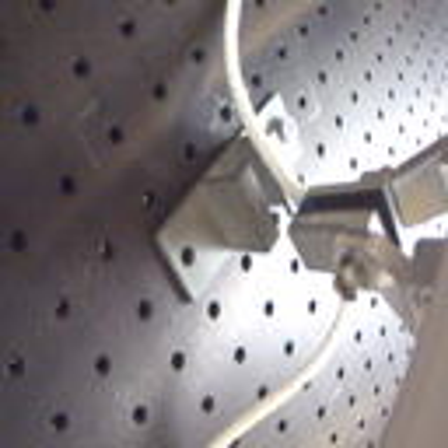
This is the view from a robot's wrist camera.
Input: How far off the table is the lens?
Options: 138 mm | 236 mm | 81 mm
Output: 138 mm
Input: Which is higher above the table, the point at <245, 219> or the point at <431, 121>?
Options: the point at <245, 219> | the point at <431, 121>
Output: the point at <245, 219>
